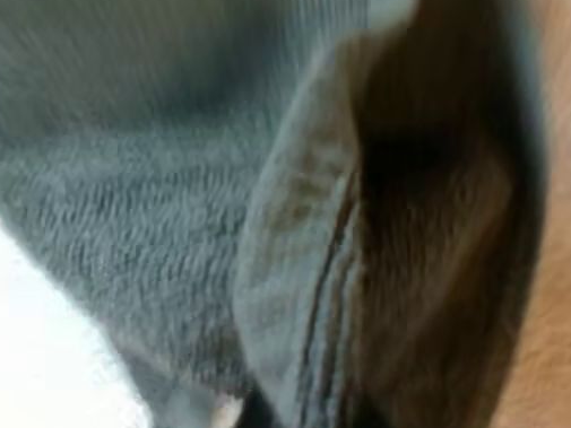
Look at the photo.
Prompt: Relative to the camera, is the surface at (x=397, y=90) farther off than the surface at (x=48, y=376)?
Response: No

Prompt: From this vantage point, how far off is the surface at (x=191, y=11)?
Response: 15.6 centimeters

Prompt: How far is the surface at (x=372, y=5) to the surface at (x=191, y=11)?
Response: 4.0 centimeters

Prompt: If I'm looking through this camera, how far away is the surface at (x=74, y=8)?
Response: 16.0 centimeters

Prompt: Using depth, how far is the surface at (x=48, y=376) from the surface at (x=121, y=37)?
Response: 12.3 centimeters

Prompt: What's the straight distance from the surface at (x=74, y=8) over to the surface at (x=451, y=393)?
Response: 12.4 centimeters

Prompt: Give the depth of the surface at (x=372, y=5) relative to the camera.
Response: 15.5 centimeters

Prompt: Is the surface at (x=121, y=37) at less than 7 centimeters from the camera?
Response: No

